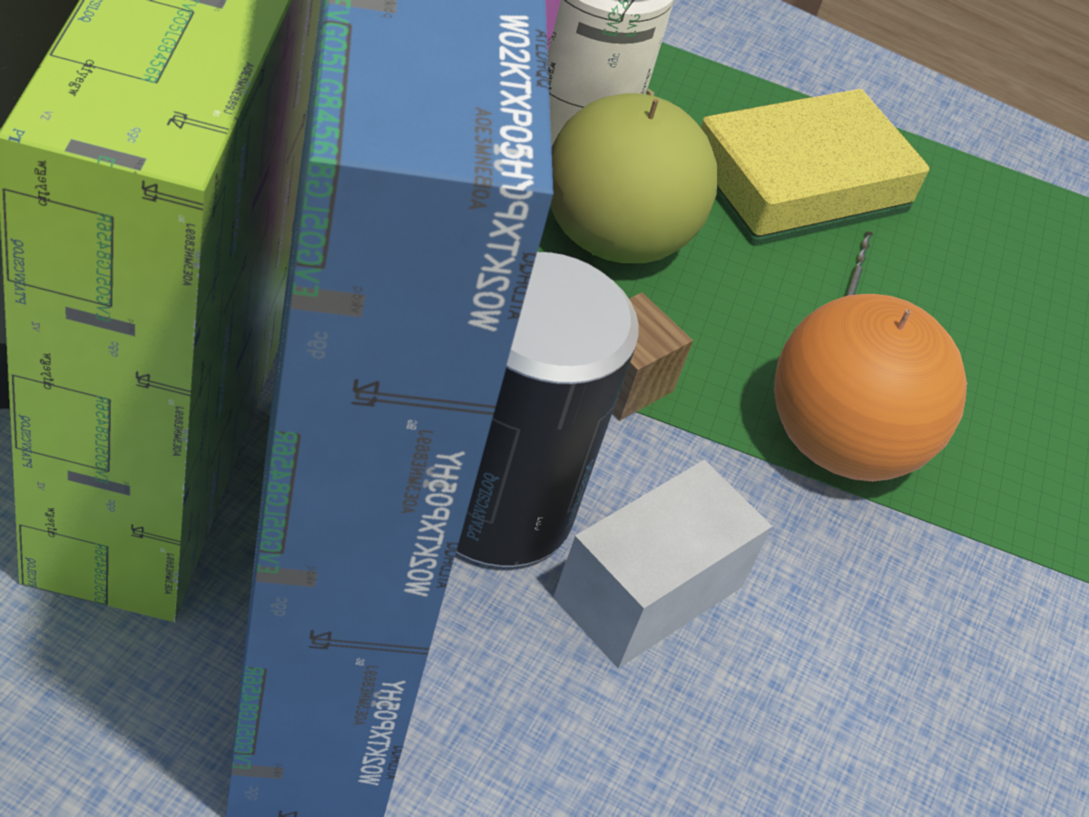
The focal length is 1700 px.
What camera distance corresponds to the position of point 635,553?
26.04 inches

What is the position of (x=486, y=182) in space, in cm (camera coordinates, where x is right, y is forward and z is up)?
(-1.3, 38.1, 5.0)

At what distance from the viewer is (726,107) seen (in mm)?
930

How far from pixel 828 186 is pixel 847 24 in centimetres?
194.2

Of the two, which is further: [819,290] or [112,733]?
[819,290]

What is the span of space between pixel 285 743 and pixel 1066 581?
372 mm

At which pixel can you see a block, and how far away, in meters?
(660, 562), 0.661 meters

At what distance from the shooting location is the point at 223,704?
0.631 m

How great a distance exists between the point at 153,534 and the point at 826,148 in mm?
426

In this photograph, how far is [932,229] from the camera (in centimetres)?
89.6

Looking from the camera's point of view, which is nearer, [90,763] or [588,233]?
[90,763]

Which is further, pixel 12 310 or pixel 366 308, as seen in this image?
pixel 12 310

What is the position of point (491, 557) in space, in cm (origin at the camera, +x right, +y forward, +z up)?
(-2.1, 68.8, -6.0)

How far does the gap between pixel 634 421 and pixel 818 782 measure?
186mm

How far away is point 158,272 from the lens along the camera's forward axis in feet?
1.683

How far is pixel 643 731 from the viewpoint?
0.660 m

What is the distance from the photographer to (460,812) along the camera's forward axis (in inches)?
24.47

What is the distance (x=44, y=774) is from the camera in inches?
23.57
